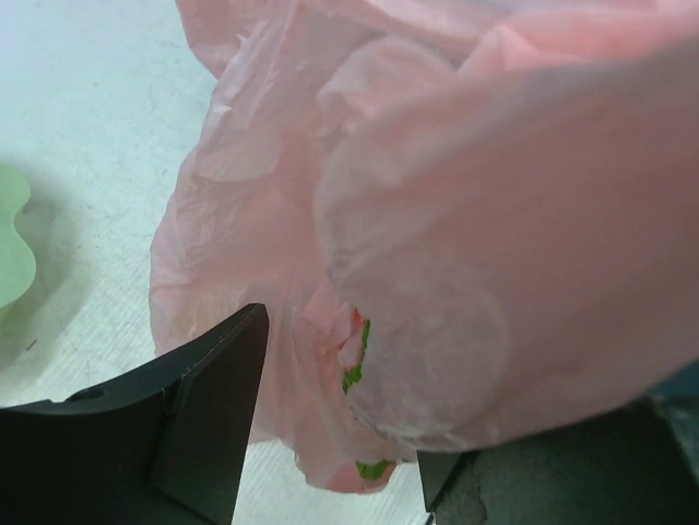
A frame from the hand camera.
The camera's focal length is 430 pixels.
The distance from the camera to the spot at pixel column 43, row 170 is 0.40 metres.
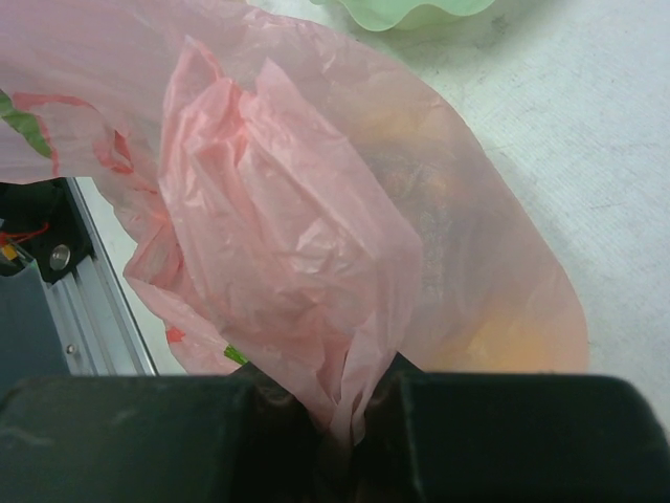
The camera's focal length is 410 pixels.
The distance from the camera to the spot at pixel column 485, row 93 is 0.35 metres.
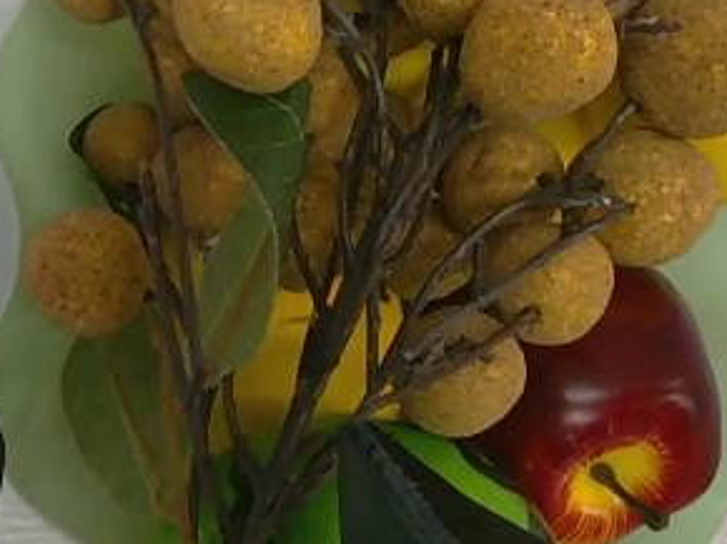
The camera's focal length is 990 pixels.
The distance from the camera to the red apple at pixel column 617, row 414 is 0.22 metres.
